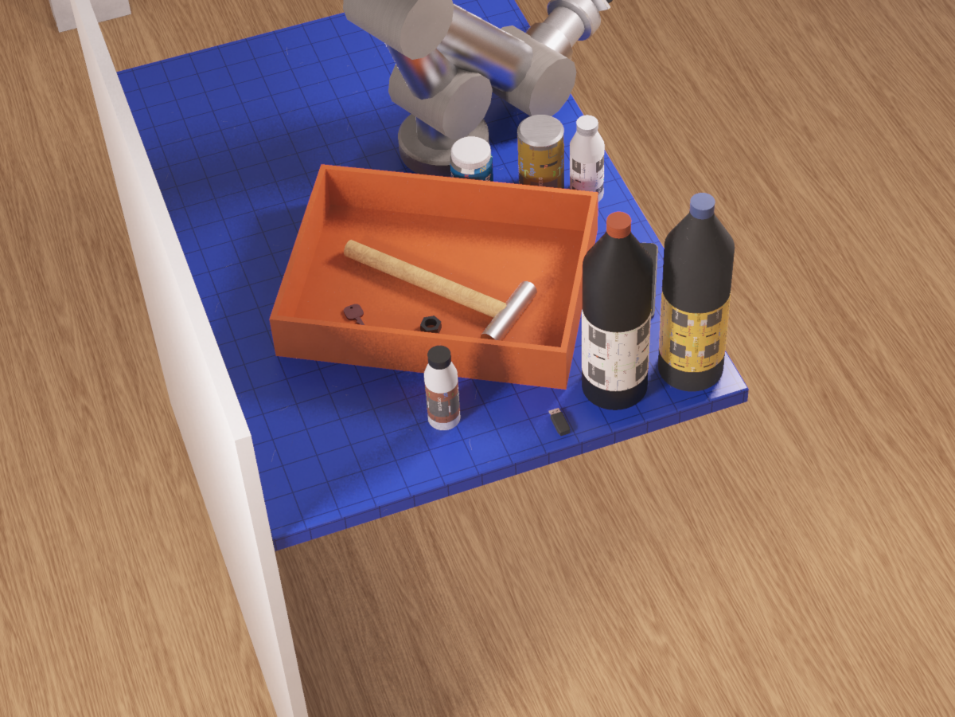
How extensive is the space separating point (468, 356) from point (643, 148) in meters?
1.591

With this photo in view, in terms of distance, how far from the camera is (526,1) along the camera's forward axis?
437.0cm

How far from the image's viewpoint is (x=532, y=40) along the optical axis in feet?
9.350

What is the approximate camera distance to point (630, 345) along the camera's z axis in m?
2.451

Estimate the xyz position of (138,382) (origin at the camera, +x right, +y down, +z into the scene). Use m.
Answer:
(-0.647, 0.045, 3.677)

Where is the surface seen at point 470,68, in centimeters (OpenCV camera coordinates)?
(-1.0, -41.1, 274.2)

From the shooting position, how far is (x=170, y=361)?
3168 millimetres

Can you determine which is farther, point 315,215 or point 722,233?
point 315,215

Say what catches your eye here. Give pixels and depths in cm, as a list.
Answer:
- bottle (586,157): 272.2 cm

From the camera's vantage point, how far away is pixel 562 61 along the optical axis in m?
2.823

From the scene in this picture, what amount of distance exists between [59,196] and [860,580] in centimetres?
182.7

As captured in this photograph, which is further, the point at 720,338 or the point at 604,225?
the point at 604,225

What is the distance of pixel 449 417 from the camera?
8.252ft

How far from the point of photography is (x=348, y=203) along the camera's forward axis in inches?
110.30

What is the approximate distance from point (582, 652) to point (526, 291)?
847mm

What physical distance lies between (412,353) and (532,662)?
34.07 inches

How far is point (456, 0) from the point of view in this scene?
10.195 ft

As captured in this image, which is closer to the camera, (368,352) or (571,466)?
(368,352)
